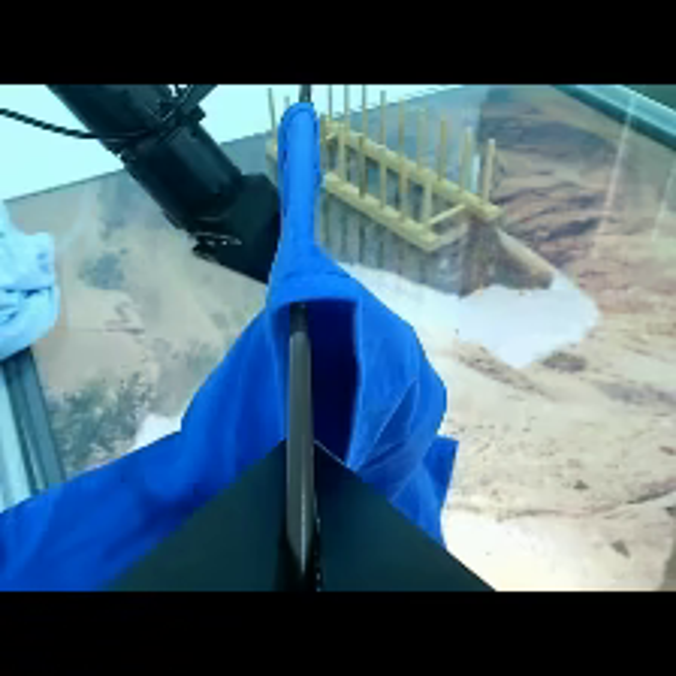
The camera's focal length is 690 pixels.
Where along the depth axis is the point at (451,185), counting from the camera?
972 millimeters
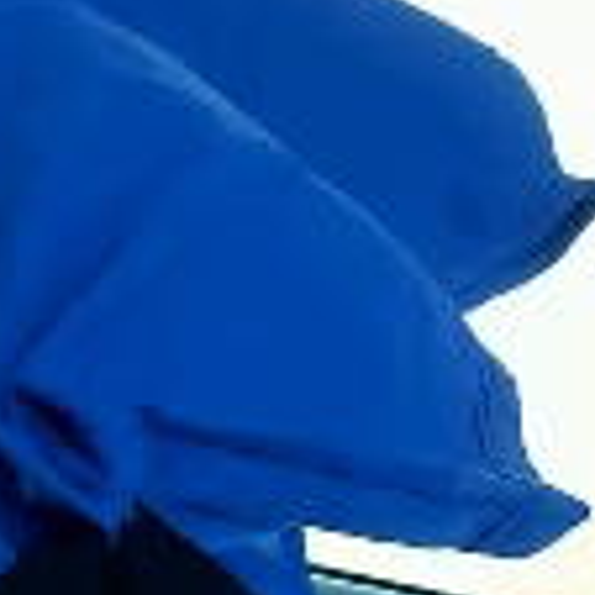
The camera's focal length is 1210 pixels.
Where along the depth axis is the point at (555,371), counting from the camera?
435 millimeters
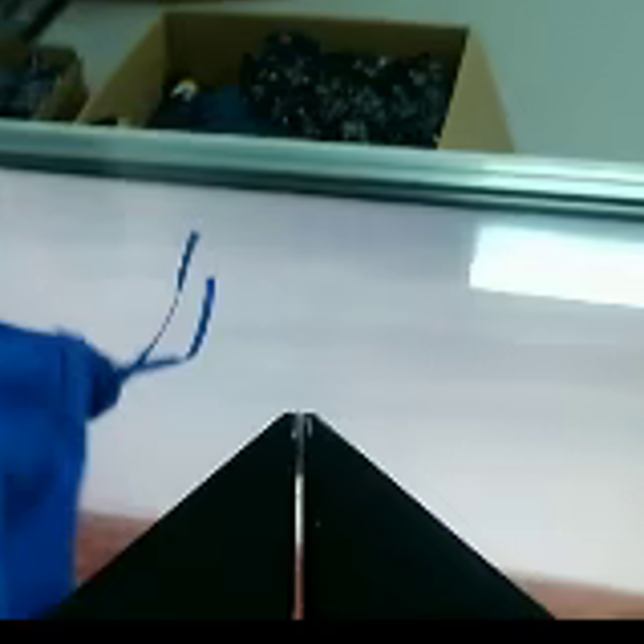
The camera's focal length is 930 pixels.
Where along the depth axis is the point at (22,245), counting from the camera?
984 millimeters
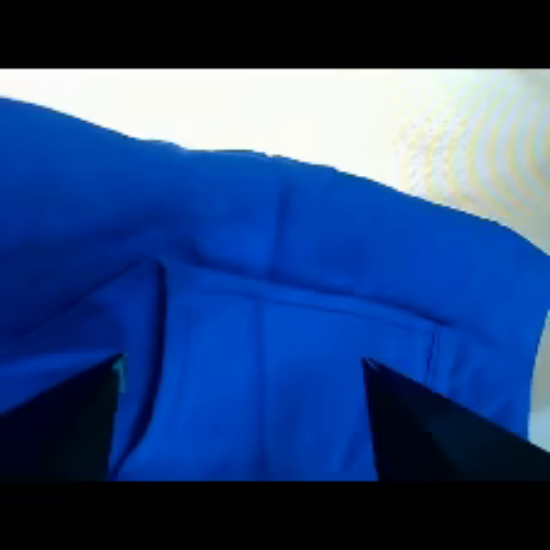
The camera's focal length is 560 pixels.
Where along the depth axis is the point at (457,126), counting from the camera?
180 millimeters
